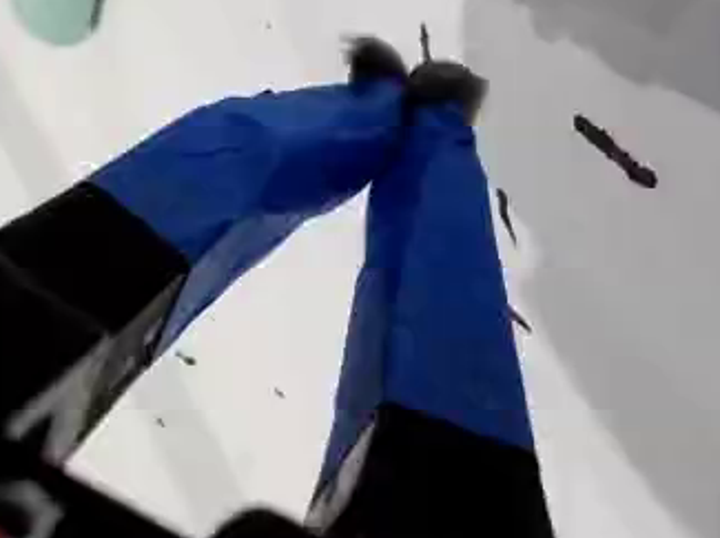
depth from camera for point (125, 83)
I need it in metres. 0.284 meters
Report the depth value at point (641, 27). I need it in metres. 0.160 meters
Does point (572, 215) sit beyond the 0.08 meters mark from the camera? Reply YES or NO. YES
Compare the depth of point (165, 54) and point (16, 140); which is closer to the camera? point (165, 54)
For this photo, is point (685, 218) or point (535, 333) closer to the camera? point (685, 218)
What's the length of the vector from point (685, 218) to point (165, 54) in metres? 0.148 meters
